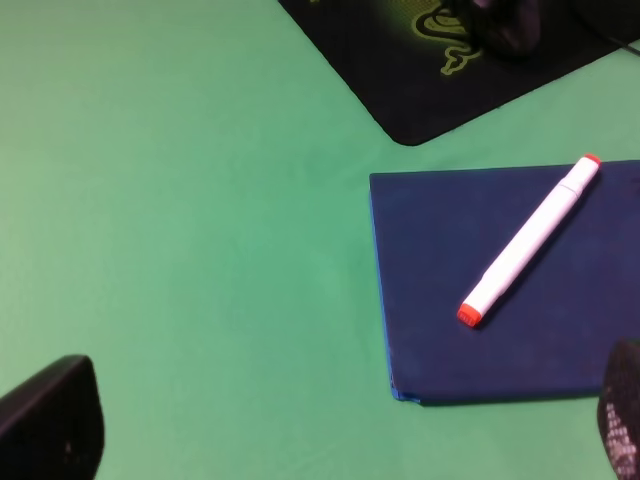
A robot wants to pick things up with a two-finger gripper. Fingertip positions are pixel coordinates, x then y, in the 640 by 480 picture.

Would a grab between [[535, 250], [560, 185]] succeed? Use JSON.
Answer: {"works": false, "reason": "too_narrow"}

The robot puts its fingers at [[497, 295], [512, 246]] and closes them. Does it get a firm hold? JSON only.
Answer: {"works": false, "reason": "too_narrow"}

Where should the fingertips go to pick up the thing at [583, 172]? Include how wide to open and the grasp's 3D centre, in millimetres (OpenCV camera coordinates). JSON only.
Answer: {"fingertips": [[506, 221], [559, 254]], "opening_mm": 38, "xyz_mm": [134, -4, 395]}

